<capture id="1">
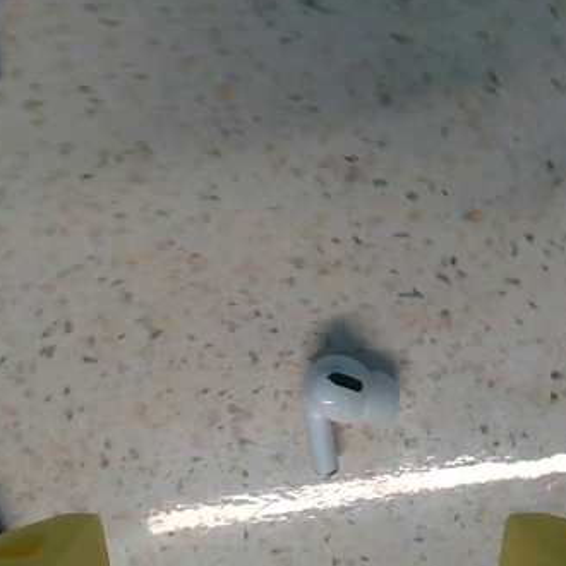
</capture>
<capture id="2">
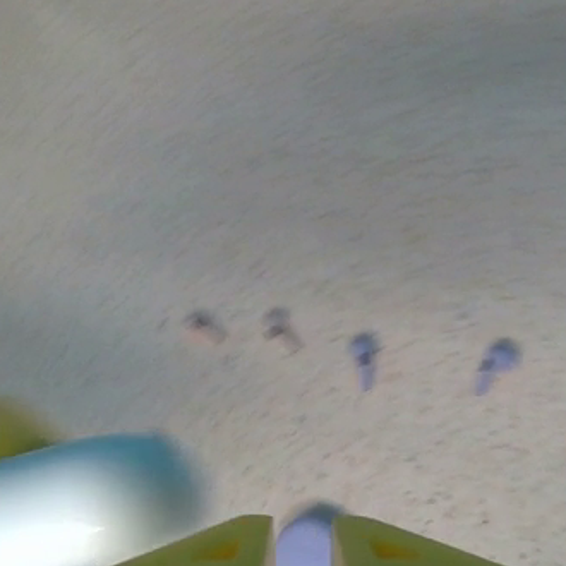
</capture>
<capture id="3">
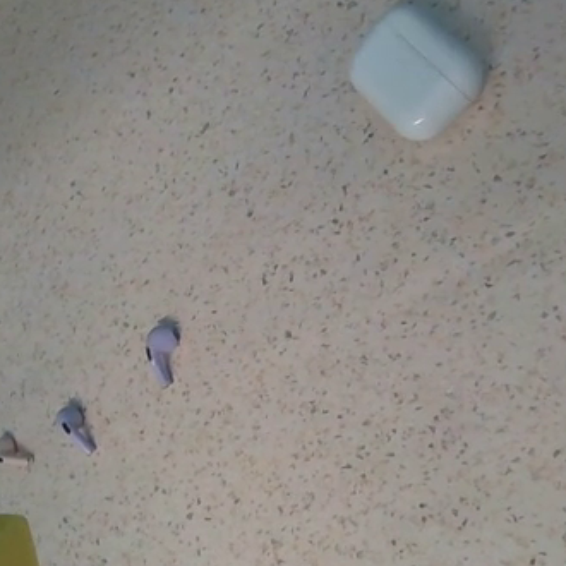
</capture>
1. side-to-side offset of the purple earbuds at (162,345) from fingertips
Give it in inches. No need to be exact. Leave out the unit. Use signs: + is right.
-3
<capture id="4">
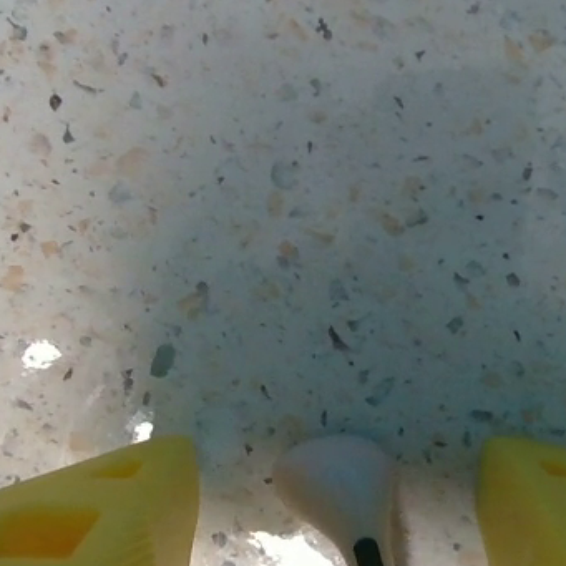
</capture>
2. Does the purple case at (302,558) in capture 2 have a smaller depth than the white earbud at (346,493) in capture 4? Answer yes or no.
No
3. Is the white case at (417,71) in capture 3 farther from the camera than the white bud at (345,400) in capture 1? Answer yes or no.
Yes
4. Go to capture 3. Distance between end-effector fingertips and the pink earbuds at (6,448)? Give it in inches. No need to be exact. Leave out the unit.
15
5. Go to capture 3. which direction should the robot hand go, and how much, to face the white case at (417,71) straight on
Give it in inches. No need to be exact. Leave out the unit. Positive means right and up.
[+2, +1]
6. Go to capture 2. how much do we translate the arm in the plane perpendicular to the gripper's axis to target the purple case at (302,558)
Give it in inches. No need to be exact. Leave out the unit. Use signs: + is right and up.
[+0, -10]
